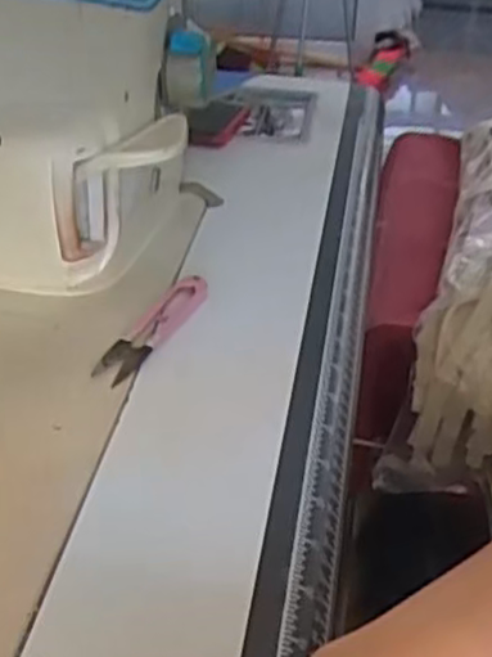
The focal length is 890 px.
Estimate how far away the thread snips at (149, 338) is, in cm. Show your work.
Edge pixels: (99, 375), (200, 276)
Real span ≈ 7.9 cm
Apparent span = √((200 - 99)² + (375 - 276)²) = 141 px
Depth = focal length · real span / apparent span = 890 · 7.9 / 141 = 49.9 cm
